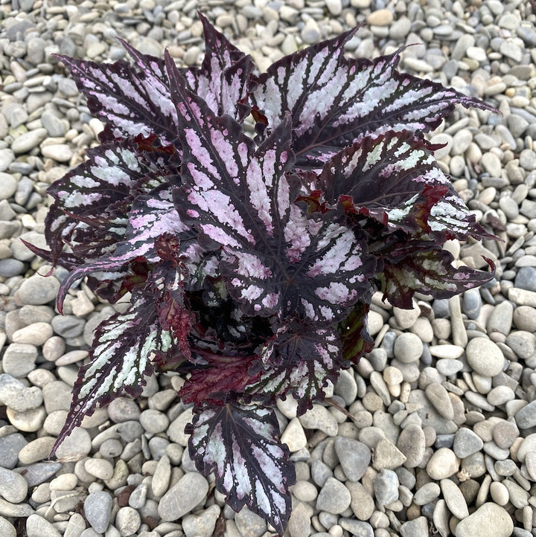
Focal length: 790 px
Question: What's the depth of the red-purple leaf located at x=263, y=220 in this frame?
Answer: 0.558 meters

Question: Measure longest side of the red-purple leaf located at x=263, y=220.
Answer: 0.219 meters

